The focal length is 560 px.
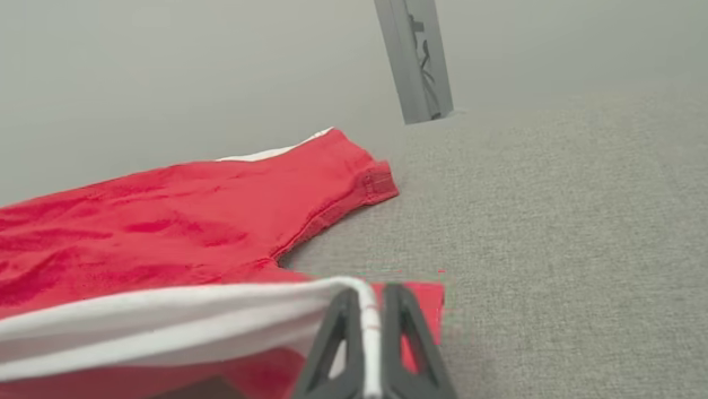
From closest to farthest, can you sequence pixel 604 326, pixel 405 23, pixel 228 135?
1. pixel 604 326
2. pixel 405 23
3. pixel 228 135

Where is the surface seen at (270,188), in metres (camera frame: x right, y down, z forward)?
(-0.050, -0.006, 0.333)

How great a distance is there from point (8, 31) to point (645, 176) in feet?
2.630

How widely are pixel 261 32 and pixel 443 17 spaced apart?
0.224m

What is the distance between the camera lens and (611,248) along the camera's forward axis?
0.239m

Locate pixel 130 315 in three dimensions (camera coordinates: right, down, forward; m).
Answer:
(-0.047, 0.025, 0.117)

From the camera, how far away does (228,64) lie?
0.742m

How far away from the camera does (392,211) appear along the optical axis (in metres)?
0.311

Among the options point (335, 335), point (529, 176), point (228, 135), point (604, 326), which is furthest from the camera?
point (228, 135)

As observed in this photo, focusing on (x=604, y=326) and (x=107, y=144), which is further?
(x=107, y=144)

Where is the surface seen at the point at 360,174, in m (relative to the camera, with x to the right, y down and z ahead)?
(0.004, -0.014, 0.323)

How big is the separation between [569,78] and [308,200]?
505 mm

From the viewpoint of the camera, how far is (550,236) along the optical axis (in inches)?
10.09

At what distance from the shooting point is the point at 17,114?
82.5 centimetres

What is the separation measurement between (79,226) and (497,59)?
53.4 centimetres

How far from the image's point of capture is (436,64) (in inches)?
28.24

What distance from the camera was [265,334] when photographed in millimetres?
110

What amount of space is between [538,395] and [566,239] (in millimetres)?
90

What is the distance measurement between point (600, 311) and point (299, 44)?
583 mm

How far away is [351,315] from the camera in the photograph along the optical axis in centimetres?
9.0

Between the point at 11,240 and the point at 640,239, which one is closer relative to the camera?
the point at 640,239

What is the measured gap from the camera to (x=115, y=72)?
772 mm

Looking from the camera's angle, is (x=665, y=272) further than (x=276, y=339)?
Yes
